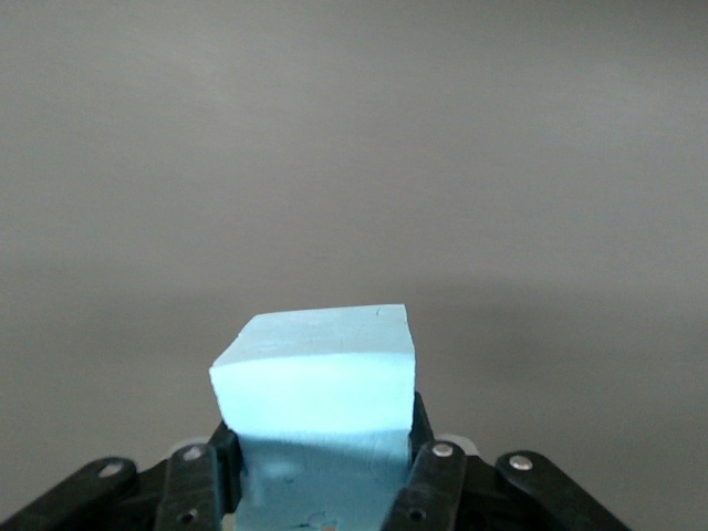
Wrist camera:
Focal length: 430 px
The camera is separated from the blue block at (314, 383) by 126mm.
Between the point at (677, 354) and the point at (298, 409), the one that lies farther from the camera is the point at (677, 354).
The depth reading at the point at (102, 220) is 416mm.
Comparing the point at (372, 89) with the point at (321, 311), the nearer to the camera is the point at (321, 311).
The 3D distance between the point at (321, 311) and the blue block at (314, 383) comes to 54mm.
